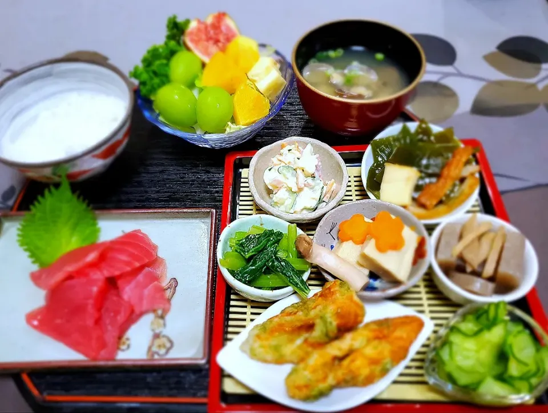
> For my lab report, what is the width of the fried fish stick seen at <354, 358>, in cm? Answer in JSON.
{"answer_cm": 3.7}
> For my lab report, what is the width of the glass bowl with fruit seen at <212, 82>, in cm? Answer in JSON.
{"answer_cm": 14.7}
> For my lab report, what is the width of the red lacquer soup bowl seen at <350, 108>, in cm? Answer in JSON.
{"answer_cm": 10.8}
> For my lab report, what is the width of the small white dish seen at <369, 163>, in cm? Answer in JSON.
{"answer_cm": 8.6}
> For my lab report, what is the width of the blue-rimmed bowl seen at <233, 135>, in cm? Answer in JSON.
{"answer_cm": 11.9}
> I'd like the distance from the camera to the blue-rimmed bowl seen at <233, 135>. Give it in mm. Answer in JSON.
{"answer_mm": 415}
